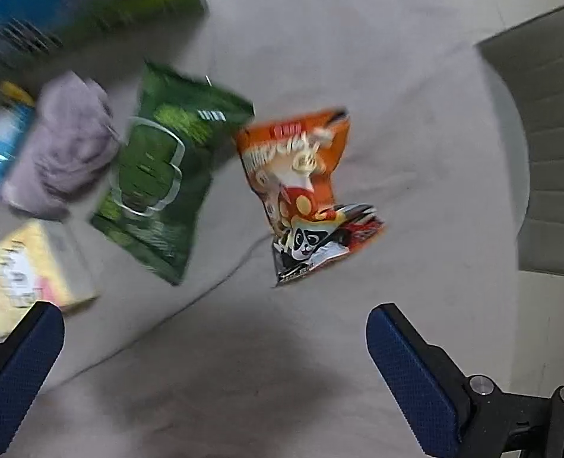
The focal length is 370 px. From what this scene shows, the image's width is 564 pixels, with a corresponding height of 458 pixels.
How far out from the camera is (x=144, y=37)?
170mm

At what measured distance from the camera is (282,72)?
174 mm

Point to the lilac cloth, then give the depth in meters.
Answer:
(66, 149), 0.167 meters

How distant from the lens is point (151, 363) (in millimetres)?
180

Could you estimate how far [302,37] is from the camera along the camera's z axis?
17.3 cm

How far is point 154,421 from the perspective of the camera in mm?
183

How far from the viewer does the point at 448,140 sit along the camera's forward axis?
0.18 metres

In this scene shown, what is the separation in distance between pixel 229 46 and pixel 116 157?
8.4 centimetres

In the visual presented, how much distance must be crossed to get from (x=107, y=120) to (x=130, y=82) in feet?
0.08

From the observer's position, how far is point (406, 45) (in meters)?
0.17

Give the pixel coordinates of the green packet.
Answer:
(170, 169)

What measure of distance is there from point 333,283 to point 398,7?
15.6cm

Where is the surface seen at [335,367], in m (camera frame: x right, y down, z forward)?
(0.030, 0.073, 0.184)

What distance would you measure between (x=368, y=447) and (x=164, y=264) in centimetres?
16.1

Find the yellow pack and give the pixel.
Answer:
(24, 276)

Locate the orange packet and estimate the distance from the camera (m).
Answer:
[303,184], 0.176 m

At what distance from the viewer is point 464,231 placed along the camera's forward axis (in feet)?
0.59

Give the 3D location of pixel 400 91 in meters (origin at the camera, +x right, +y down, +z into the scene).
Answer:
(0.065, -0.070, 0.176)
